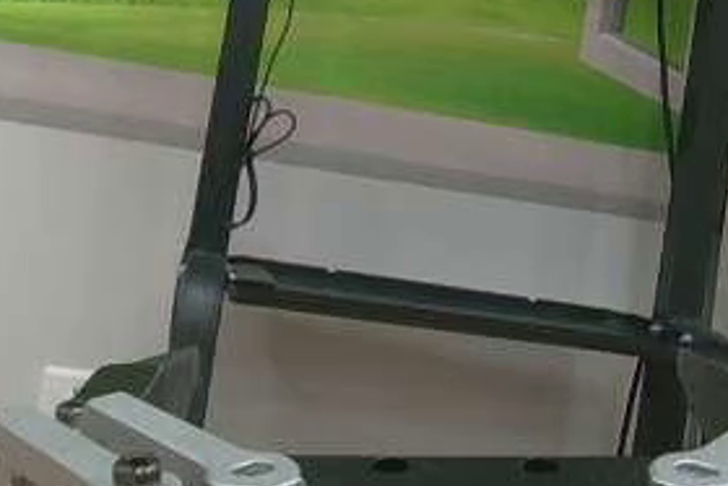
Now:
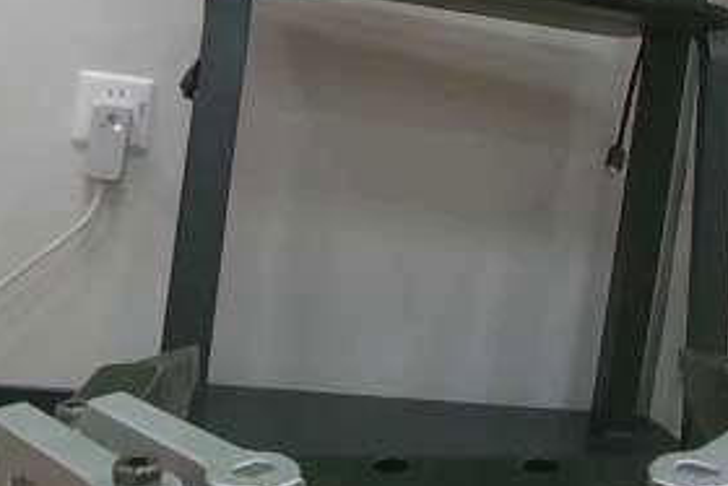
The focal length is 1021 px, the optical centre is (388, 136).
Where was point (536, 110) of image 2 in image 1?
[532, 398]
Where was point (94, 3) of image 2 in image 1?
[63, 295]
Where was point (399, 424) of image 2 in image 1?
out of view
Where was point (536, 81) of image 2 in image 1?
[533, 368]
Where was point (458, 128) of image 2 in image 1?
[448, 419]
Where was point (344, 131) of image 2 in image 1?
[325, 425]
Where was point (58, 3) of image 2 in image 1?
[24, 296]
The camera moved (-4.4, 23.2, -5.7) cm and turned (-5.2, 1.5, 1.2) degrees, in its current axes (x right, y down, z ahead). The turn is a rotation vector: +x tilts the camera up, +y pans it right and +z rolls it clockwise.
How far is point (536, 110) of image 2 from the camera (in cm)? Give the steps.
Same point in image 1: (532, 398)
Lens distortion: small
Corrected for the turn = (532, 398) rotated by (5.2, -1.5, -1.2) degrees = (507, 298)
Shift in y = 298 - 110 = 188 px
Pixels from centre = 298 - 136 = 162 px
Depth = (focal length * move down - pixels from centre * move ahead) / shift = (1021 * 23.2 - 162 * (-5.7)) / 188 = (23687.2 - (-923.4)) / 188 = 24610.6 / 188 = 130.9 cm
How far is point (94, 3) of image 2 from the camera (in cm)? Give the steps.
Same point in image 1: (63, 295)
Lens distortion: small
Corrected for the turn = (63, 295) rotated by (5.2, -1.5, -1.2) degrees = (39, 209)
Shift in y = 209 - 3 = 206 px
Pixels from centre = 209 - 136 = 73 px
Depth = (focal length * move down - pixels from centre * move ahead) / shift = (1021 * 23.2 - 73 * (-5.7)) / 206 = (23687.2 - (-416.1)) / 206 = 24103.3 / 206 = 117.0 cm
